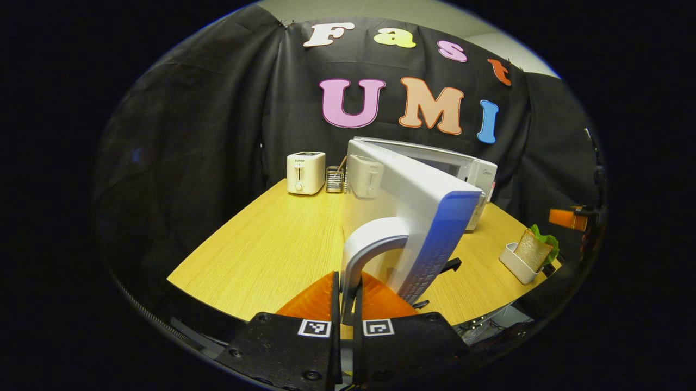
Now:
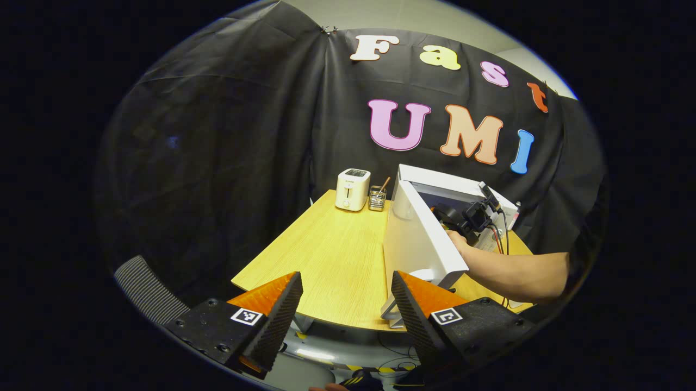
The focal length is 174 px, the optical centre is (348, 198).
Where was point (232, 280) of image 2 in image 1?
[168, 278]
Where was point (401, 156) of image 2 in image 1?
[357, 133]
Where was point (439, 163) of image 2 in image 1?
[399, 137]
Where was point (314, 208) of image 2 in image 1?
[264, 196]
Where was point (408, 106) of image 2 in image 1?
[361, 82]
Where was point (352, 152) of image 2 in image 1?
[305, 136]
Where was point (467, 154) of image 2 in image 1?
[429, 125]
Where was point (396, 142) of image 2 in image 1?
[350, 119]
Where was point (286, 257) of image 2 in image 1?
[226, 249]
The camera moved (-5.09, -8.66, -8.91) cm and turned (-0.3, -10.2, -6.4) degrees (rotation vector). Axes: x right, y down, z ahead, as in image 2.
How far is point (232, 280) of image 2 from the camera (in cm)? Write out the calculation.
In image 1: (168, 278)
Lens distortion: too large to triangulate
Depth by eye ≈ 29.2 cm
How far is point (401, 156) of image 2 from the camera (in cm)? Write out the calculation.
In image 1: (357, 133)
Lens distortion: too large to triangulate
Depth by eye ≈ 83.6 cm
